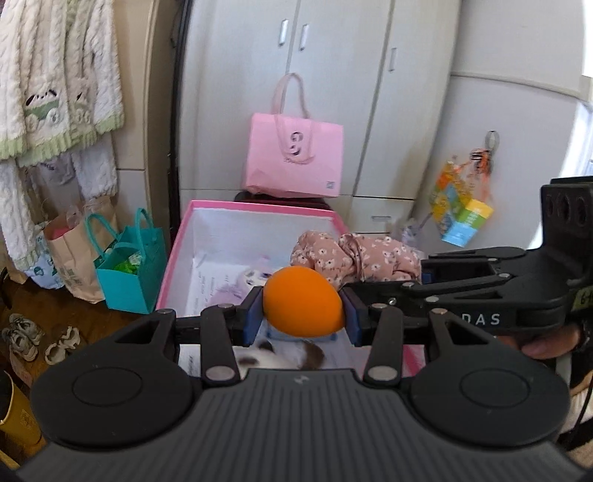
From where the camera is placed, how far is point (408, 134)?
1074 mm

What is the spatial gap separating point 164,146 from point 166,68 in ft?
1.16

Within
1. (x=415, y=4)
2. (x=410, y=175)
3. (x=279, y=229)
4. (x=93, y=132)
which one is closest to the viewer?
(x=279, y=229)

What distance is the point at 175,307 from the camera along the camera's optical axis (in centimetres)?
25.4

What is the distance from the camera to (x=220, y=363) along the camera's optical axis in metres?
0.06

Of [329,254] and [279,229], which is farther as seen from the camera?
[279,229]

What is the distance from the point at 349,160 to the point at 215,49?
2.180ft

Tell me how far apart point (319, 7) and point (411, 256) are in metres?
0.96

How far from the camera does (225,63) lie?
781 mm

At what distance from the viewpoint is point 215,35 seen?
0.72m

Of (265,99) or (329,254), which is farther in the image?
(265,99)

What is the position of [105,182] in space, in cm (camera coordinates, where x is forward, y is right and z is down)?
(90.6, -77.7, -18.5)

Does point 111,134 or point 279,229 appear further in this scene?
point 111,134

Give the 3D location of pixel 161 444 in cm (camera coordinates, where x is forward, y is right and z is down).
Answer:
(3.5, -2.6, 4.1)

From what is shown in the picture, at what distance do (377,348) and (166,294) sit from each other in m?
0.20

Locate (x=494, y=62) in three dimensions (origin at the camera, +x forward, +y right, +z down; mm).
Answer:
(721, 755, -644)

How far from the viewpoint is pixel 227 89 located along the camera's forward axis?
0.83 metres

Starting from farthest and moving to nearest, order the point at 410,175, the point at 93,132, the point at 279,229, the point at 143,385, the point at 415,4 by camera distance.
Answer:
the point at 410,175, the point at 415,4, the point at 93,132, the point at 279,229, the point at 143,385

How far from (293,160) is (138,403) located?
0.89m

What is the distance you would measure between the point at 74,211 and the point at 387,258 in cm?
111.2

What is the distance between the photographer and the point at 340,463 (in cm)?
3.5

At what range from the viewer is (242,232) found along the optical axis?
15.41 inches

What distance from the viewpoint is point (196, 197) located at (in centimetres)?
101.0
